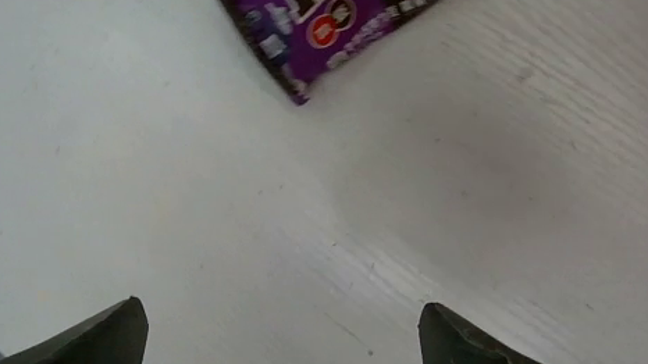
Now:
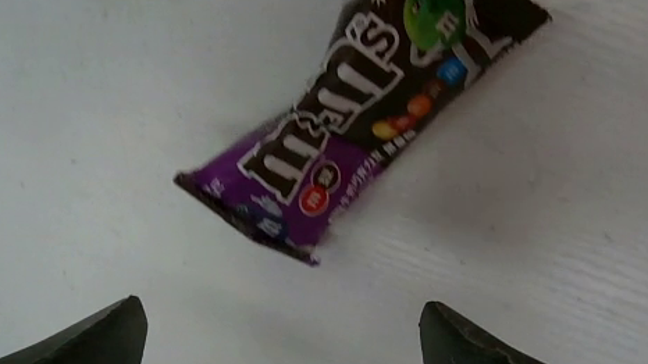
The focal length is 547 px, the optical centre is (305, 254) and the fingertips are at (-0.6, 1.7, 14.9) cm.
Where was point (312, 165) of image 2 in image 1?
out of view
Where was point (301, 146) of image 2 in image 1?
out of view
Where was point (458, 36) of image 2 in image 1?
out of view
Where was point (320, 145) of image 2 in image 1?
out of view
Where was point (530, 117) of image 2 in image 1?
[540, 19]
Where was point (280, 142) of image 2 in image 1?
out of view
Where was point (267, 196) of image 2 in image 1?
[283, 8]
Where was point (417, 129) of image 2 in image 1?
out of view
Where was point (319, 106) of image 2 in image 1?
out of view
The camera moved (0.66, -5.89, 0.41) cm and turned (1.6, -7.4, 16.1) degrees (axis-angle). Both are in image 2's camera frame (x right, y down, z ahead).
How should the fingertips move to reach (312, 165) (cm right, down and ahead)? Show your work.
Same point in image 1: out of view, so can't triangulate
Depth by eye ≈ 18.9 cm
Right of the camera = (x - centre x) · depth / focal length = (312 - 305) · 18.9 / 547 = 0.2 cm
Down from the camera = (y - centre y) · depth / focal length = (165 - 254) · 18.9 / 547 = -3.1 cm
From the fingertips = (right, down, depth) - fingertips = (0.2, -3.1, 18.9) - (-0.6, 1.7, 14.9) = (0.8, -4.8, 4.0) cm
Between the fingers? no
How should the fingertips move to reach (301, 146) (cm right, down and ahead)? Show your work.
Same point in image 1: out of view, so can't triangulate
Depth by eye ≈ 18.5 cm
Right of the camera = (x - centre x) · depth / focal length = (301 - 305) · 18.5 / 547 = -0.1 cm
Down from the camera = (y - centre y) · depth / focal length = (146 - 254) · 18.5 / 547 = -3.7 cm
From the fingertips = (right, down, depth) - fingertips = (-0.1, -3.7, 18.5) - (-0.6, 1.7, 14.9) = (0.5, -5.4, 3.6) cm
Between the fingers? no
